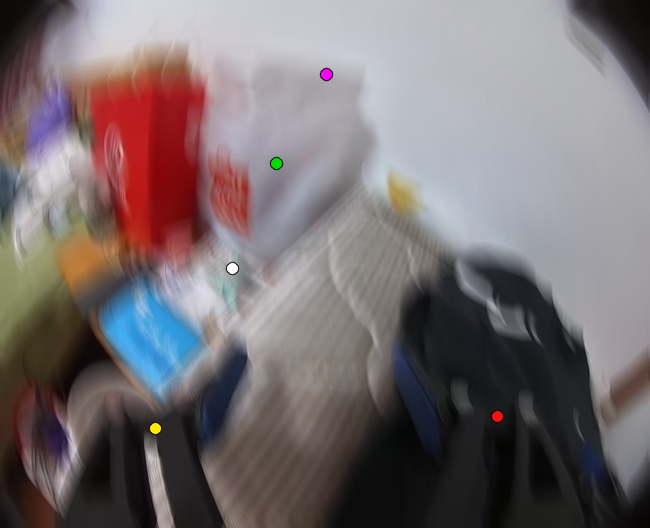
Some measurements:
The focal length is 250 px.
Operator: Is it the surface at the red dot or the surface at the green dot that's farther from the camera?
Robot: The surface at the green dot
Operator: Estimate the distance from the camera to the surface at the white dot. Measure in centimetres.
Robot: Approximately 36.3 cm
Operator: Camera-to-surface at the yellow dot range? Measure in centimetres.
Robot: Approximately 5.7 cm
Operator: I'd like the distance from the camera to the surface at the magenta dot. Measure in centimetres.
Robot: Approximately 21.3 cm
